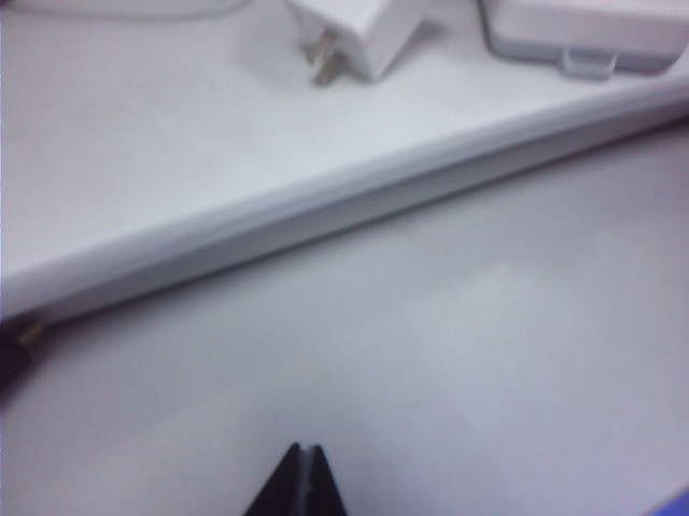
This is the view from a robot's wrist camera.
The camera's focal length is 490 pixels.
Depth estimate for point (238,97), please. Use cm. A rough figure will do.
20
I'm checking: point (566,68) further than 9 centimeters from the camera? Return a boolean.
True
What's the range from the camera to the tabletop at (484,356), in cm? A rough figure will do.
18
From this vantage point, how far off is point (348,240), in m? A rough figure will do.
0.22
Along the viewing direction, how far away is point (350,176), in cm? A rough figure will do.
18
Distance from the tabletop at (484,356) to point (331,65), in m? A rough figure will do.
0.13
